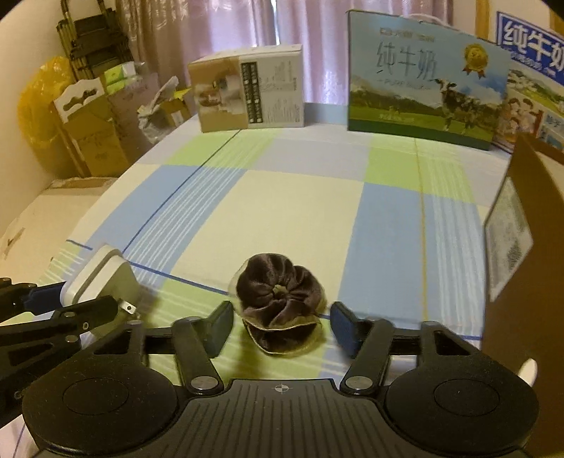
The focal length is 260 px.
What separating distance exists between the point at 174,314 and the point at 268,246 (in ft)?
0.329

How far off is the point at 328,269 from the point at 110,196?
320 millimetres

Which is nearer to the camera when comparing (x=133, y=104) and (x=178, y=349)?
(x=178, y=349)

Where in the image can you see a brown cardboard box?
(528, 247)

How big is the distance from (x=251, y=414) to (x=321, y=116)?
478mm

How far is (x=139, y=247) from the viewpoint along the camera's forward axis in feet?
0.813

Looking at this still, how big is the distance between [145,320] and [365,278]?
183 mm

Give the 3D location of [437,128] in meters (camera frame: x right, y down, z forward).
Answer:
(0.256, -0.190, 0.347)

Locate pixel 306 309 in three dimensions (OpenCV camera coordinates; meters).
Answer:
(0.016, 0.040, 0.157)

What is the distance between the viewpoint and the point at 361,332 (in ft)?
0.316

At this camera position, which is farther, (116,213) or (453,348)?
(116,213)

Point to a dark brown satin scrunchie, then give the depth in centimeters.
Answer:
(278, 299), 15.7 centimeters

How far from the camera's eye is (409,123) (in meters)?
0.354

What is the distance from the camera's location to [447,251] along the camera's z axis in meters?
0.213

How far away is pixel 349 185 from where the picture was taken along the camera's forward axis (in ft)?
0.946

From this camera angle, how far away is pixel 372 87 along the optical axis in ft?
1.072

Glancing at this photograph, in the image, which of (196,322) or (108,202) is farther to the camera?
(108,202)

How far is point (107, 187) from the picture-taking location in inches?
35.06

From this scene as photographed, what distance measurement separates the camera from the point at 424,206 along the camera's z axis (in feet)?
0.839
